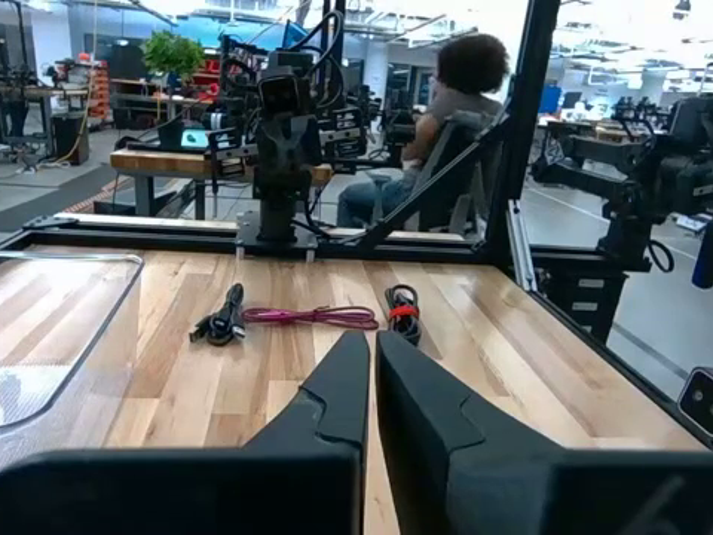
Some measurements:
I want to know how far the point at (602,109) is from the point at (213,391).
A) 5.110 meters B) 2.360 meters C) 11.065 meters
A) 5.110 meters
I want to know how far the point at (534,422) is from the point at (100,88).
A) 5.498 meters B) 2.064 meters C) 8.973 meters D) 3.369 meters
A) 5.498 meters
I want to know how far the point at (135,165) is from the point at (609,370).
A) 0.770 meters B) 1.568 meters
B) 1.568 meters
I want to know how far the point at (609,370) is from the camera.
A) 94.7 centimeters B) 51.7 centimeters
B) 51.7 centimeters
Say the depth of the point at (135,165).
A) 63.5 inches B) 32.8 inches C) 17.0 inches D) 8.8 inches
A) 63.5 inches
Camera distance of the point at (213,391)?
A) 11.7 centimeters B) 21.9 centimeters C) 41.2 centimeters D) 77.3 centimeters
C) 41.2 centimeters
